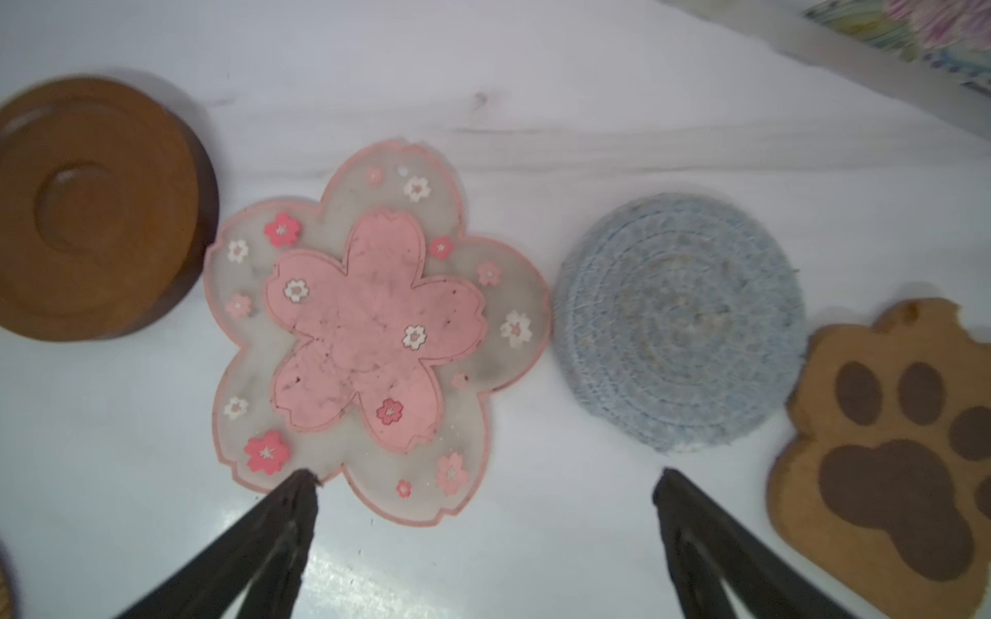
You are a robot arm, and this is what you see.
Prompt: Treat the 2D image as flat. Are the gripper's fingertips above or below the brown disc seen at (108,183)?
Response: below

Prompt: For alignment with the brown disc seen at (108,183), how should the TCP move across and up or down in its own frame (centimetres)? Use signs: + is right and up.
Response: (-16.4, 5.9)

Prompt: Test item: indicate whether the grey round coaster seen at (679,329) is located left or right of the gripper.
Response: right

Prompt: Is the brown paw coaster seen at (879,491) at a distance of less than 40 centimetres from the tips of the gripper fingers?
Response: yes

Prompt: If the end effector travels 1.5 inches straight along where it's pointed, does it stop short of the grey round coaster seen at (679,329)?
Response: yes

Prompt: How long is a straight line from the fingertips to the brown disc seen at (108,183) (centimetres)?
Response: 19.9

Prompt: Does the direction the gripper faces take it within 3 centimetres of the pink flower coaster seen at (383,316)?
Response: no

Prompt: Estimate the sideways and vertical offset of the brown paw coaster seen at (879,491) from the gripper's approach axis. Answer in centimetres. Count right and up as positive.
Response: (16.6, -4.6)

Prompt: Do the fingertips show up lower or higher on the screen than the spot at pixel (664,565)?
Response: higher

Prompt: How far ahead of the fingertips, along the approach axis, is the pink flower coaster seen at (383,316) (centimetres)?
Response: 7.2

